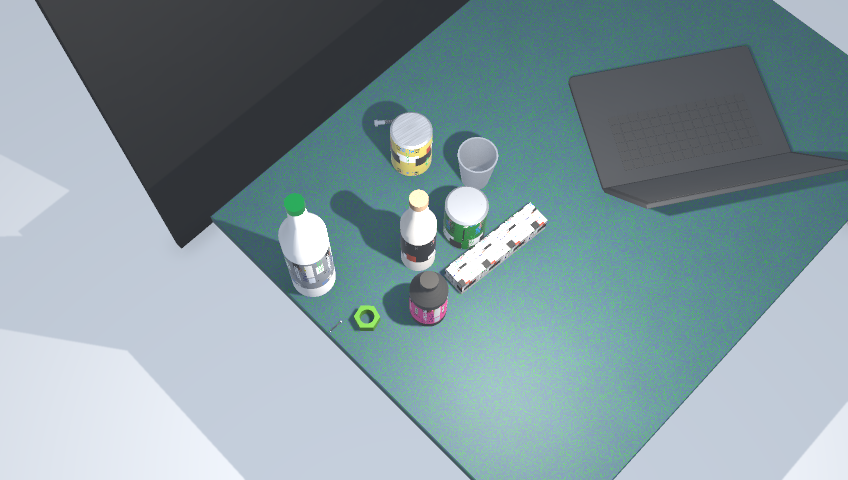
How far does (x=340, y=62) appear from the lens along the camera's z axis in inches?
90.75

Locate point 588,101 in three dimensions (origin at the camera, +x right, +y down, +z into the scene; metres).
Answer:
(0.308, -0.259, 1.806)

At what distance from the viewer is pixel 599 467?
1.553 meters

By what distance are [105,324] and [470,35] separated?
3.635 ft

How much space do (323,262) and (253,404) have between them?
776mm

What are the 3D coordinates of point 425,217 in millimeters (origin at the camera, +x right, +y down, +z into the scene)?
(2, -35, 1519)

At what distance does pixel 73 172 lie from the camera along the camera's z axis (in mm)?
2433

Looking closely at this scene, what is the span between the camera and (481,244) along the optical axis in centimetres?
166.2

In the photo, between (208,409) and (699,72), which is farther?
(208,409)

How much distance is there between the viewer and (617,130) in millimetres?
1781

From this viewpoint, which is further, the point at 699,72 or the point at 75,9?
the point at 699,72

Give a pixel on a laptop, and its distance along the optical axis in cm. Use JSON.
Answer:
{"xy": [687, 130], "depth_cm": 178.4}

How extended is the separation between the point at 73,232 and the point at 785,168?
1.652 meters

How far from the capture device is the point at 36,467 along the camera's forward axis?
2.147m

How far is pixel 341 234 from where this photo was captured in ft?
5.602

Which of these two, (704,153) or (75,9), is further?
(704,153)

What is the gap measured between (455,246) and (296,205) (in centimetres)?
38.5

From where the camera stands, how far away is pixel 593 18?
74.54 inches
